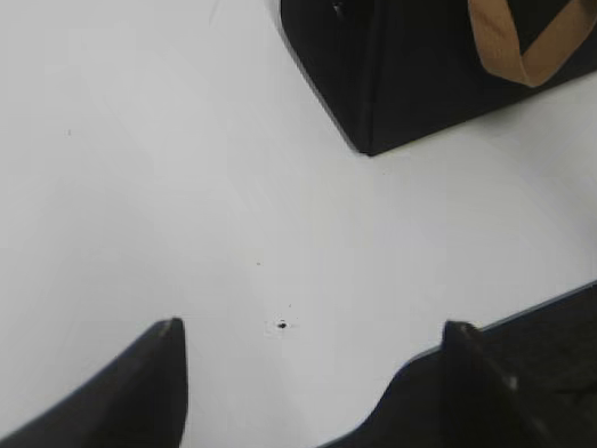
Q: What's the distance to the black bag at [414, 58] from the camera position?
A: 359 mm
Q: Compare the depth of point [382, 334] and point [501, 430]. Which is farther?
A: point [382, 334]
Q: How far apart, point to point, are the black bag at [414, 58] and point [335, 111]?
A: 92 mm
